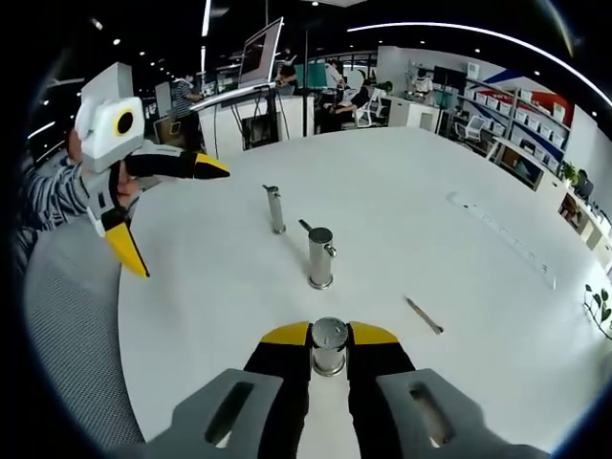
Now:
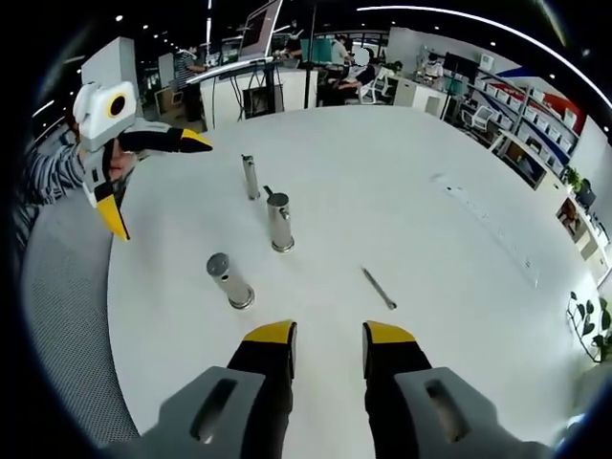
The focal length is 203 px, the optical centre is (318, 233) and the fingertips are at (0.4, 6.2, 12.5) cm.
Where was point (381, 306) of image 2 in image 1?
[428, 332]
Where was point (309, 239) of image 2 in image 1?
[346, 273]
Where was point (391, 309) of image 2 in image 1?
[438, 333]
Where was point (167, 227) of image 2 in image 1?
[184, 260]
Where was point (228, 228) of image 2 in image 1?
[254, 263]
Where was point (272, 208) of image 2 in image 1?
[313, 245]
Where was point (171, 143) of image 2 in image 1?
[184, 169]
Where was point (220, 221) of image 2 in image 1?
[245, 256]
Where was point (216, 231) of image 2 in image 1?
[242, 268]
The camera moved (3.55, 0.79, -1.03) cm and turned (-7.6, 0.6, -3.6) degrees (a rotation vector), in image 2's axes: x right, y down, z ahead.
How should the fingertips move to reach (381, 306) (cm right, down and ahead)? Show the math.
In image 1: (428, 332)
Lens distortion: too large to triangulate
Depth by eye ≈ 18.2 cm
Right of the camera ≈ 6.1 cm
Down from the camera ≈ 7.1 cm
From the fingertips = (right, down, depth) − fingertips = (6.1, 7.1, 18.2) − (0.4, 6.2, 12.5) = (5.7, 0.9, 5.7) cm
Would closing now pinch that exact spot? no
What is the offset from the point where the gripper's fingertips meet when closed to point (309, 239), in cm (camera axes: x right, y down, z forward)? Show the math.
In image 1: (346, 273)
Lens distortion: small
Without the rotation = (346, 273) rotated by (7.6, -0.6, 3.6) degrees = (342, 247)
Disparity in x = 342 − 309 = 33 px
Pixels from centre = 342 − 318 = 24 px
Depth = (focal length × move right − pixels from centre × move ahead) ÷ disparity = (203 × 3.55 − 24 × (-1.03)) ÷ 33 = (720.65 − (-24.72)) ÷ 33 = 745.37 ÷ 33 = 22.6 cm
Right of the camera = (x − centre x) × depth ÷ focal length = (309 − 318) × 22.6 ÷ 203 = -1.0 cm
Down from the camera = (y − centre y) × depth ÷ focal length = (239 − 233) × 22.6 ÷ 203 = 0.7 cm
From the fingertips = (right, down, depth) − fingertips = (-1.0, 0.7, 22.6) − (0.4, 6.2, 12.5) = (-1.4, -5.5, 10.1) cm
Would closing now pinch that exact spot? no
